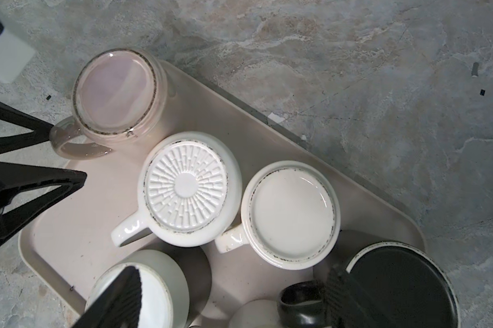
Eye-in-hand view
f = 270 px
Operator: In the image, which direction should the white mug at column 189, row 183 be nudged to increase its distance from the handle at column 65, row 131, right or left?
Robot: right
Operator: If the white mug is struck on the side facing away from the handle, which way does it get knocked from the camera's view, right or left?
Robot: left
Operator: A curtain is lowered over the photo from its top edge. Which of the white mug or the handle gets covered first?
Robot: the handle
